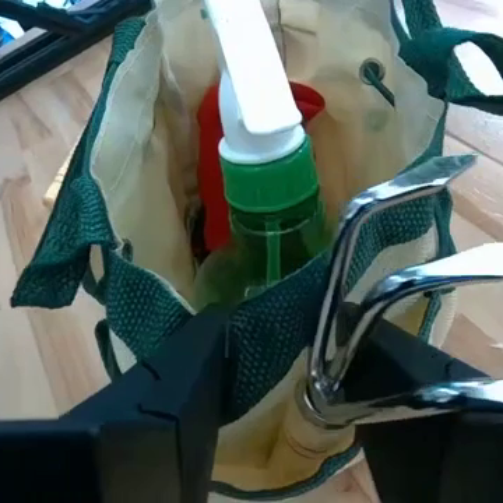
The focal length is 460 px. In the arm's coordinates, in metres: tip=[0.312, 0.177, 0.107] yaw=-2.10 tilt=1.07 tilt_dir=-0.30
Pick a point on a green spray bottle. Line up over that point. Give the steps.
Green spray bottle: at (270, 197)
Spot straight below the gripper: (372, 448)
Offset right in the image ≈ 0.001 m
Offset up in the image ≈ 0.026 m
Image right, in the arm's axes = (cos(yaw), sin(yaw)) = (cos(-2.10), sin(-2.10)) = (-0.505, -0.863)
Image up, in the arm's axes = (-sin(yaw), cos(yaw)) = (0.863, -0.505)
Move = offset right × image right + offset up × image up = 0.001 × (-0.505, -0.863) + 0.026 × (0.863, -0.505) = (0.022, -0.014) m
Target = tip + move = (0.312, 0.177) + (0.022, -0.014) = (0.334, 0.163) m
Length of the move = √(0.022² + (-0.014)²) = 0.026 m
Already lined up (within 0.02 m)? 0.026 ≥ 0.02, so no
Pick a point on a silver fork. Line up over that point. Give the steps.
Silver fork: at (458, 266)
Spot straight below the gripper: (372, 448)
Offset right in the image ≈ 0.036 m
Offset up in the image ≈ -0.010 m (measured parallel to the ground, though from here the point appears above the landing spot)
Image right, in the arm's axes = (cos(yaw), sin(yaw)) = (cos(-2.10), sin(-2.10)) = (-0.505, -0.863)
Image up, in the arm's axes = (-sin(yaw), cos(yaw)) = (0.863, -0.505)
Move = offset right × image right + offset up × image up = 0.036 × (-0.505, -0.863) + (-0.010) × (0.863, -0.505) = (-0.027, -0.026) m
Target = tip + move = (0.312, 0.177) + (-0.027, -0.026) = (0.285, 0.151) m
Length of the move = √((-0.027)² + (-0.026)²) = 0.037 m
Already lined up (within 0.02 m)? 0.037 ≥ 0.02, so no
